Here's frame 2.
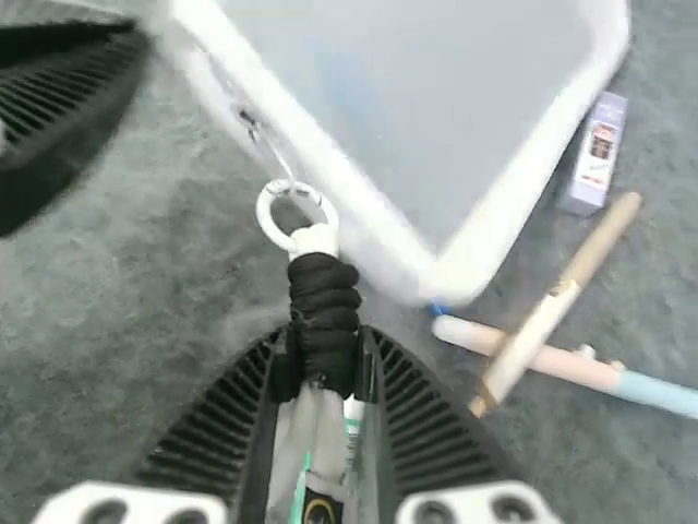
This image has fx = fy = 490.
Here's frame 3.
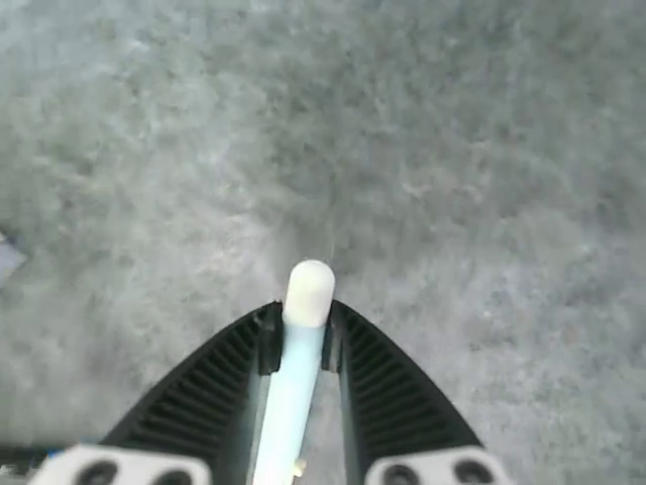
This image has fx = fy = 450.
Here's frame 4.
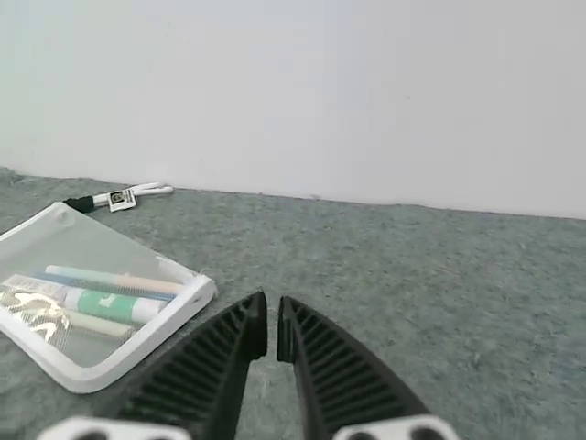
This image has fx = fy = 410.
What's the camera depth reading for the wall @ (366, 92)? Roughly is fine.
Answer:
43 cm.
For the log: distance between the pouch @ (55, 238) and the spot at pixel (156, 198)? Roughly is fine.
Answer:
12 cm.
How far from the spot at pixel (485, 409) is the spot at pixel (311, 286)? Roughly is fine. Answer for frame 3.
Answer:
7 cm.
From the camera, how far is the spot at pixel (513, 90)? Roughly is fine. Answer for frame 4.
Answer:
40 cm.
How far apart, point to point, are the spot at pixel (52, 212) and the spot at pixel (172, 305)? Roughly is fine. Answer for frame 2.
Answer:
7 cm.
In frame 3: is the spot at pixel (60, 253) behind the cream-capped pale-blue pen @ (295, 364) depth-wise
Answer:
Yes.
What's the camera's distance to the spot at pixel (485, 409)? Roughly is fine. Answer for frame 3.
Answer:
15 cm.
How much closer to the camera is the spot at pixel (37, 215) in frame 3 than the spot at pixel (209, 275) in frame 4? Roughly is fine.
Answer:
24 cm.
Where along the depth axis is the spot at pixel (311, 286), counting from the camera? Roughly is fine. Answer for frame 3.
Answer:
12 cm.
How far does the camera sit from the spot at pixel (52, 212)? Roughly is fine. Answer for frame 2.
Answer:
22 cm.
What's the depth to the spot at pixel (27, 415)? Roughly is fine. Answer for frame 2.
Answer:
20 cm.
